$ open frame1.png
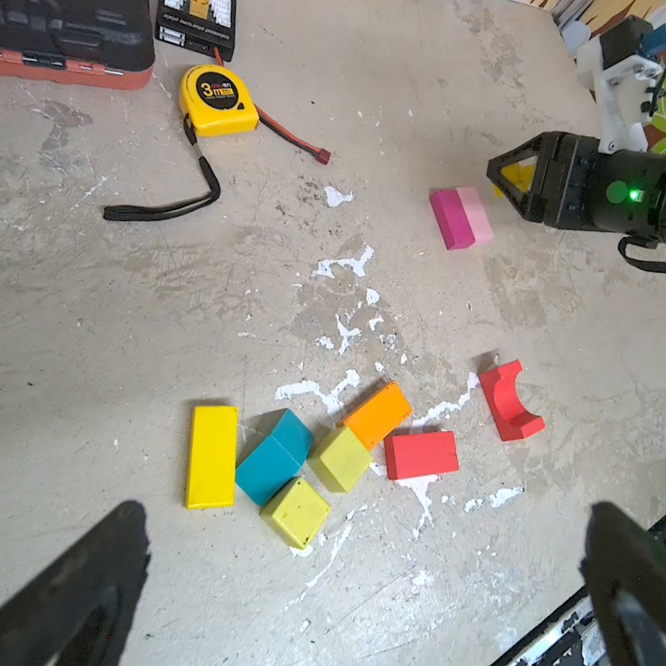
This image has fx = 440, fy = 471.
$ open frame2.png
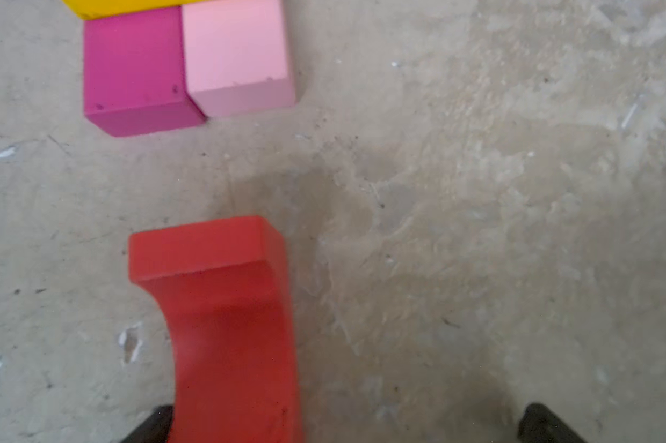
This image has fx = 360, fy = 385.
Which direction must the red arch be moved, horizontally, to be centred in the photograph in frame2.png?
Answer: Right.
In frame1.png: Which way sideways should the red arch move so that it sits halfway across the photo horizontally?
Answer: Left.
